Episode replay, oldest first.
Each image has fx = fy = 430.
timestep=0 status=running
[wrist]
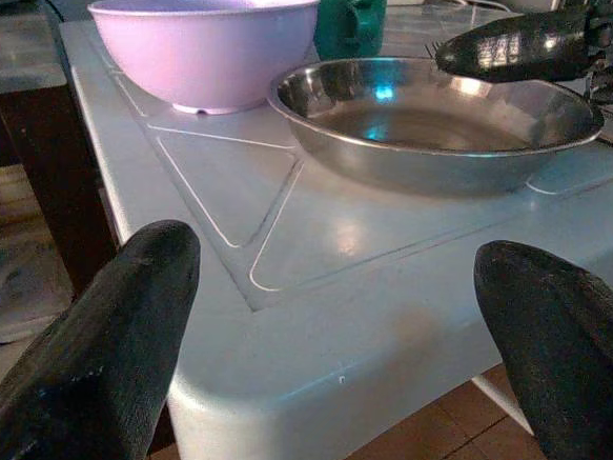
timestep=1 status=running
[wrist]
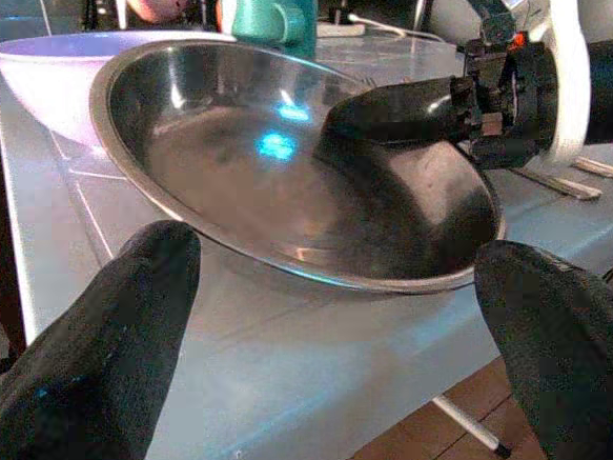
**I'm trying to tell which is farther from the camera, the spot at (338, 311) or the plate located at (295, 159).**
the plate located at (295, 159)

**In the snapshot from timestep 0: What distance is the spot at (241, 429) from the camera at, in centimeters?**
10.3 cm

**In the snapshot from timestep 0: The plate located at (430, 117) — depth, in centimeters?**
25.0 cm

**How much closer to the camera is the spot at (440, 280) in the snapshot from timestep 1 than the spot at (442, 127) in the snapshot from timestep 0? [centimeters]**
10.5 cm

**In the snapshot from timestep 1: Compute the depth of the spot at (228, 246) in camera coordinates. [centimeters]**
11.4 cm

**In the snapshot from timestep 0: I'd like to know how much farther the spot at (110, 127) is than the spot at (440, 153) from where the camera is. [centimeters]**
10.1 cm

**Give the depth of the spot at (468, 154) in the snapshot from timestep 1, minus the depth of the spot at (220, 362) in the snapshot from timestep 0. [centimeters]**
9.9 cm

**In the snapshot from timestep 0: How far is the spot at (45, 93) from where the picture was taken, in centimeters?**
40.5 cm

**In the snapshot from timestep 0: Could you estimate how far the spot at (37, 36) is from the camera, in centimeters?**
50.8 cm

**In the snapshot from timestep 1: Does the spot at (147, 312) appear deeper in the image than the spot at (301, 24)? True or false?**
false

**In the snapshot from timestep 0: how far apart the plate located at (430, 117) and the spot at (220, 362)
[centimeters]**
19.7 cm

